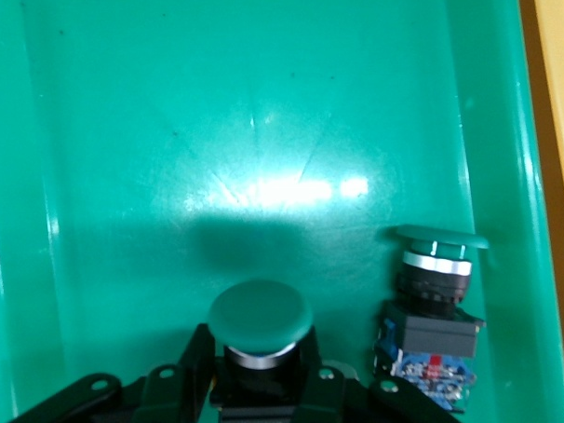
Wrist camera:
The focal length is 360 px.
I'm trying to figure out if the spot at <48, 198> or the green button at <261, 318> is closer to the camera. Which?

green button at <261, 318>

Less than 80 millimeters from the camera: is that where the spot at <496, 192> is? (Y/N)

N

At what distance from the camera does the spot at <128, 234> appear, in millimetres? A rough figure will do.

177

